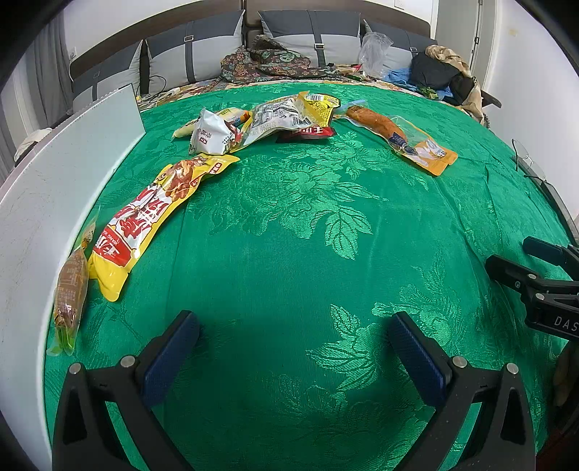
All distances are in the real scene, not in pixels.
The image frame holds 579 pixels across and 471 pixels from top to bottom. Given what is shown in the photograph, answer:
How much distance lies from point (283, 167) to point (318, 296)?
12.6 centimetres

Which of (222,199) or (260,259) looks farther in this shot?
(222,199)

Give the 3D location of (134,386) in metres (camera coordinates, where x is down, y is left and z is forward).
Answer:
(0.044, 0.051, 0.048)

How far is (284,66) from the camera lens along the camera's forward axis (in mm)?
740

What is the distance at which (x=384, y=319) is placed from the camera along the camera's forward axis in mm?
112

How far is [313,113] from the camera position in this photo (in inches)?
8.02

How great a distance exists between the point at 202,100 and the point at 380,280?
18.49 inches

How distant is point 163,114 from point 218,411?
48.8 cm

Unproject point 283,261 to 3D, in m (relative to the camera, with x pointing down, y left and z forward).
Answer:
(0.007, 0.005, 0.134)

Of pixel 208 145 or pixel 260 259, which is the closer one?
pixel 260 259

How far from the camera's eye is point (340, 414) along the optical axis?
8.3 cm

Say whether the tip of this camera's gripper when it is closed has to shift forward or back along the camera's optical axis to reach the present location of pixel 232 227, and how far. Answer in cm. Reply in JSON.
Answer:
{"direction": "forward", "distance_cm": 2.0}

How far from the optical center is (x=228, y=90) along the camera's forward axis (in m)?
0.391

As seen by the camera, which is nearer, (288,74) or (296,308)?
(296,308)

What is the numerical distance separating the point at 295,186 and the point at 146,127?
344 mm

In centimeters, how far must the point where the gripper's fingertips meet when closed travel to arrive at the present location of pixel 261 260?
3.4

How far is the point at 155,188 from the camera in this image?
149 millimetres

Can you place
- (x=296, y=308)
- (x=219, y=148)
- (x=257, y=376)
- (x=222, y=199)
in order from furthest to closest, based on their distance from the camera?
(x=219, y=148)
(x=222, y=199)
(x=296, y=308)
(x=257, y=376)

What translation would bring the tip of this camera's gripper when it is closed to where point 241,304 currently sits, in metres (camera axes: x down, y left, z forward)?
(-0.005, 0.028, -0.013)

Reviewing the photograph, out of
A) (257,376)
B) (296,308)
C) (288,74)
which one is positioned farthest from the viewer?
(288,74)

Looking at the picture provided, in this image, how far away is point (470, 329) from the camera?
103 millimetres

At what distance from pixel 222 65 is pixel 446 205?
3.485ft

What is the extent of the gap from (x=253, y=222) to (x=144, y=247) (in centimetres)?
8.5

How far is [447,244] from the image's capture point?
0.466ft

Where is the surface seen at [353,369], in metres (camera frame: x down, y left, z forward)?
(0.060, -0.030, 0.097)

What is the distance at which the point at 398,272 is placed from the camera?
129mm

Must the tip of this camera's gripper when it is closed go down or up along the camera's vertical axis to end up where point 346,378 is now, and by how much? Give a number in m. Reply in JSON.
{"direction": "down", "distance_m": 0.028}
